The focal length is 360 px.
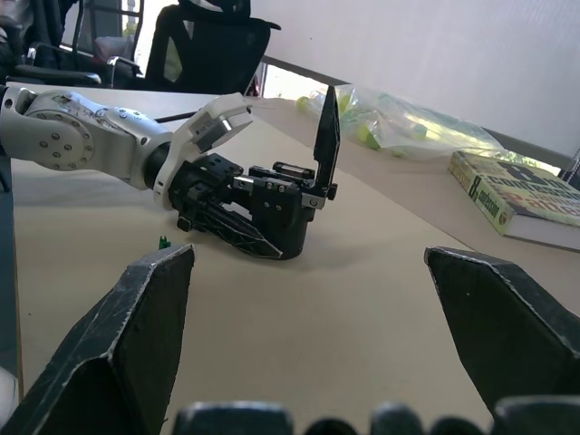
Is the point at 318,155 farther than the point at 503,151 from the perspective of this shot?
No

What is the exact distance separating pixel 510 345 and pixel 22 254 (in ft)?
0.971

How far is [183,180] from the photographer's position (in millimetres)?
291

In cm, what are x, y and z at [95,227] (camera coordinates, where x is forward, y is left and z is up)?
(29.0, 15.9, -0.8)

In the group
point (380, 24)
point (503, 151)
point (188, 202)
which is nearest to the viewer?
point (188, 202)

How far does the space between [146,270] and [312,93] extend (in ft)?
2.600

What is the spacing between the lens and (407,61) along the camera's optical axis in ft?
3.059

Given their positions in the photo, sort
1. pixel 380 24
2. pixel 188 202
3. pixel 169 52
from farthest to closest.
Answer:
pixel 169 52 > pixel 380 24 > pixel 188 202

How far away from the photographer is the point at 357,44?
40.50 inches

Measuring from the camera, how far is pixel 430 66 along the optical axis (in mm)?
894

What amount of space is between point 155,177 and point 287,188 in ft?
0.398

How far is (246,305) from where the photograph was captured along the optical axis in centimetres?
24.7

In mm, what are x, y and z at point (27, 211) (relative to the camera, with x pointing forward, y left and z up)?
(291, 216, 5)

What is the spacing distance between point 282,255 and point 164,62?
1274 millimetres

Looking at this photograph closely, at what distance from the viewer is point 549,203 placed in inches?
18.24

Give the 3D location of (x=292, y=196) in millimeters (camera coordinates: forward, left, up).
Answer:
(272, -2, 16)

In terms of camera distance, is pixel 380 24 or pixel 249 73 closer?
pixel 380 24

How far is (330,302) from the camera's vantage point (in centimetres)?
26.4

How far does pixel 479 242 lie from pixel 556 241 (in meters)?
0.122

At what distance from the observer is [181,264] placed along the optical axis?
0.092m

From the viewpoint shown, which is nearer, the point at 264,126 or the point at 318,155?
the point at 318,155

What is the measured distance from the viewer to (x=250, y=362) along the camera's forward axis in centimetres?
20.7

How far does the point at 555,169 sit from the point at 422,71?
38.7 centimetres
